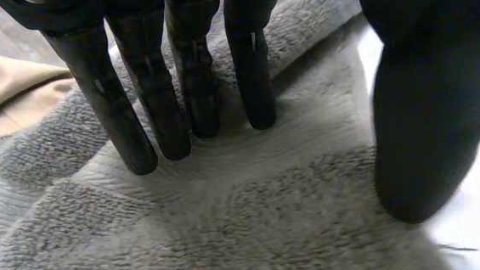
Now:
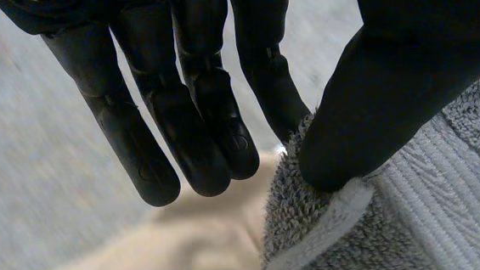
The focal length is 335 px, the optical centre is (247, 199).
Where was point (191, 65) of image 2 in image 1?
moved
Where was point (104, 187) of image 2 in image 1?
out of view
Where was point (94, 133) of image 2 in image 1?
out of view
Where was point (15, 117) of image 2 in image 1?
out of view
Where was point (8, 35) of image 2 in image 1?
out of view
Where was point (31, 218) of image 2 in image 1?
out of view
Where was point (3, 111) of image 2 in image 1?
out of view
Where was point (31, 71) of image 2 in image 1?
out of view
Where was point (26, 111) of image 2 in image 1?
out of view
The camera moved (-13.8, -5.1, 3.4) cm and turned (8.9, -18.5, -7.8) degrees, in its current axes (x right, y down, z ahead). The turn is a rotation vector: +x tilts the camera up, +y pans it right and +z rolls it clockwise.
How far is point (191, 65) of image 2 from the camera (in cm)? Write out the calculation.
Same point in image 1: it moved, so can't triangulate
Depth by eye ≈ 12.9 cm
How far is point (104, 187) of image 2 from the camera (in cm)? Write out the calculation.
Same point in image 1: out of view, so can't triangulate
Depth by eye ≈ 61.1 cm
